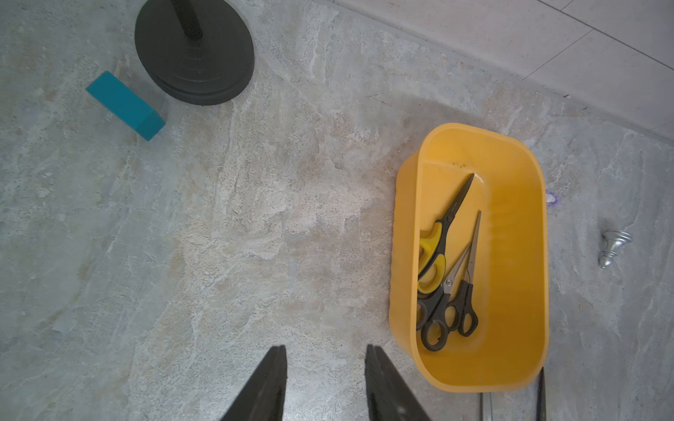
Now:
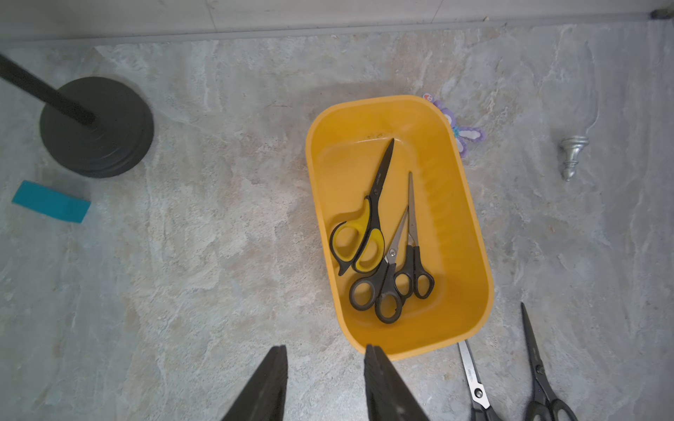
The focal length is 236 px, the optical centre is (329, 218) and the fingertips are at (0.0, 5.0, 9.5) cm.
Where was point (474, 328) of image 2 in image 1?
[514, 384]
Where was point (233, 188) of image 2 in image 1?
[316, 165]
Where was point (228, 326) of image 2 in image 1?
[275, 304]
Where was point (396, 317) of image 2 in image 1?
[439, 347]
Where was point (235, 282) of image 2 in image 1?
[293, 261]
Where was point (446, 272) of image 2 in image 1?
[490, 318]
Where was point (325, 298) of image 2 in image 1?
[375, 306]
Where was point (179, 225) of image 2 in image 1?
[253, 182]
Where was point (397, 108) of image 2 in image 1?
[495, 148]
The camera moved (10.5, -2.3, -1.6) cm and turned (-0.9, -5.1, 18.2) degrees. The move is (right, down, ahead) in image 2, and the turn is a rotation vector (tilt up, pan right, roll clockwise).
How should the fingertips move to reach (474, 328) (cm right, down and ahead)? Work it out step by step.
In image 1: (514, 384)
Lens distortion: small
Without the rotation = (514, 384) rotated by (0.9, 5.1, -18.2) degrees = (596, 319)
Shift in x = 596 − 474 = 122 px
Pixels from centre = 596 − 329 = 267 px
Depth = (focal length × move right − pixels from centre × move ahead) ÷ shift = (236 × 10.5 − 267 × (-1.6)) ÷ 122 = (2478 − (-427.2)) ÷ 122 = 2905.2 ÷ 122 = 23.8 cm
Right of the camera ≈ 14.7 cm
Down from the camera ≈ 10.5 cm
From the fingertips = (right, down, depth) − fingertips = (14.7, 10.5, 23.8) − (0.0, 5.0, 9.5) = (14.7, 5.5, 14.3) cm
Is that point where the fingertips would close? no
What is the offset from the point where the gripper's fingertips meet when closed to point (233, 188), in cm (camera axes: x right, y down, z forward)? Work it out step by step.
In image 1: (316, 165)
Lens distortion: small
Without the rotation = (316, 165) rotated by (0.9, 5.1, -18.2) degrees = (320, 165)
Shift in x = 320 − 233 = 87 px
Pixels from centre = 320 − 329 = -9 px
Depth = (focal length × move right − pixels from centre × move ahead) ÷ shift = (236 × 10.5 − (-9) × (-1.6)) ÷ 87 = (2478 − 14.4) ÷ 87 = 2463.6 ÷ 87 = 28.3 cm
Right of the camera ≈ -11.5 cm
Down from the camera ≈ -3.3 cm
From the fingertips = (right, down, depth) − fingertips = (-11.5, -3.3, 28.3) − (0.0, 5.0, 9.5) = (-11.5, -8.3, 18.8) cm
Is that point where the fingertips would close? no
